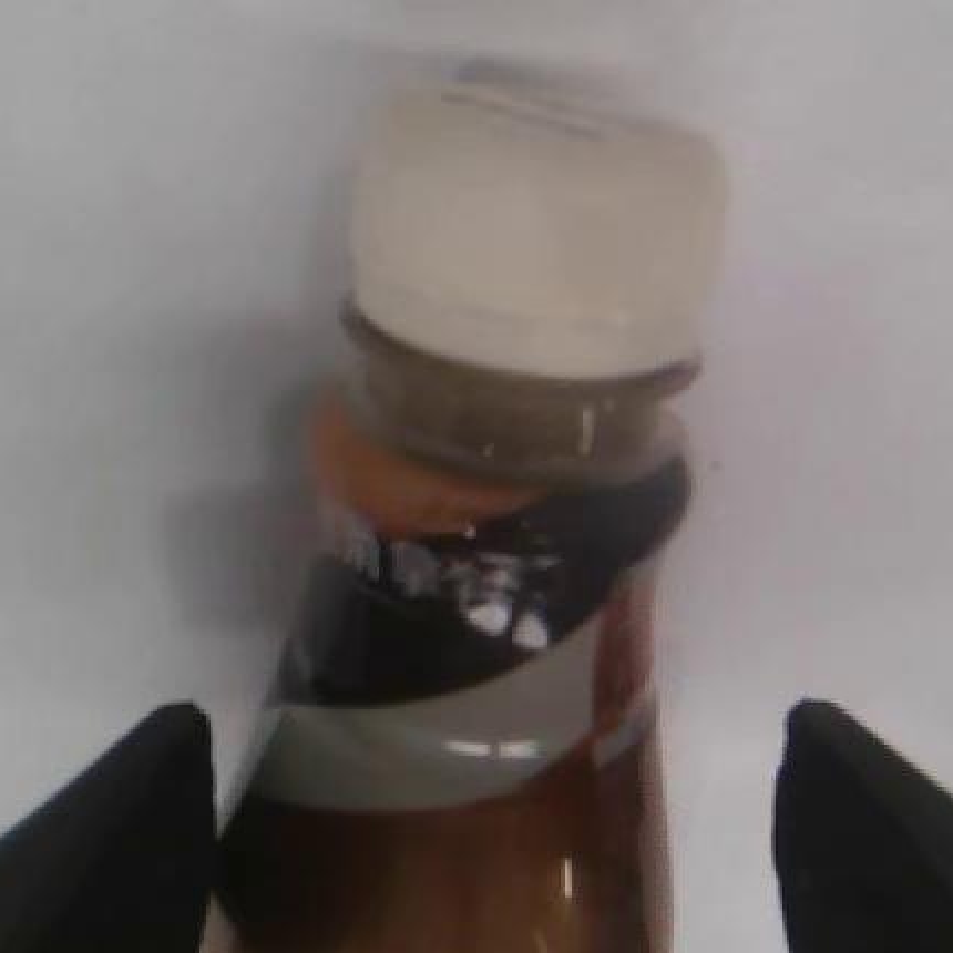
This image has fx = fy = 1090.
Prompt: In the image from the wrist camera, what shift lines the gripper up on the coffee at (477, 663)? Round it. Don't use digits.
Response: left zero centimetres, then up two centimetres

Prompt: What's the distance to the coffee at (477, 663) from the camera position? Round it. Don't use digits.
Response: ten centimetres

